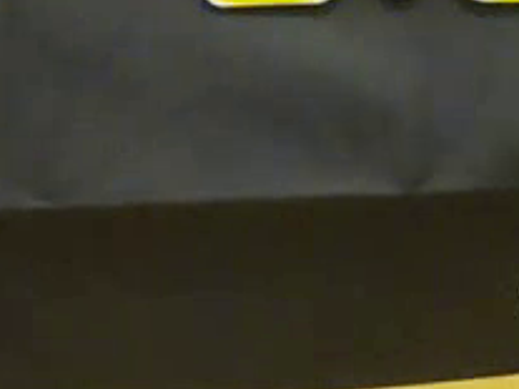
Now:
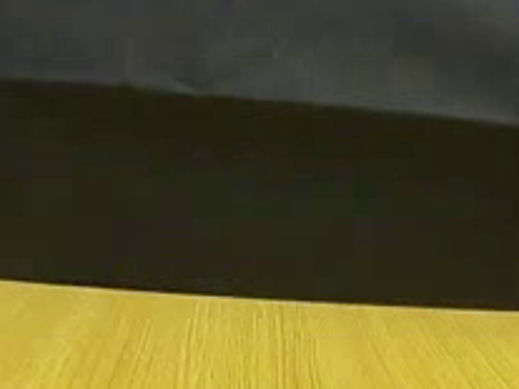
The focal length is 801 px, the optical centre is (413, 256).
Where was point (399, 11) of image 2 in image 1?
[255, 86]
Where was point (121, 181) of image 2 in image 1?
[1, 300]
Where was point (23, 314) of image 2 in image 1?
out of view
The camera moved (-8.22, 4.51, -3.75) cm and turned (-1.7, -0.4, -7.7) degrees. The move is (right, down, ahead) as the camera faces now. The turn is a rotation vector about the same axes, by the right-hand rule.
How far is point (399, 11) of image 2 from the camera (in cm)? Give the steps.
In image 1: (255, 86)
Lens distortion: too large to triangulate
Depth by eye ≈ 61.1 cm
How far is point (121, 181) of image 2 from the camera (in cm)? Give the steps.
In image 1: (1, 300)
Lens distortion: too large to triangulate
Depth by eye ≈ 58.7 cm
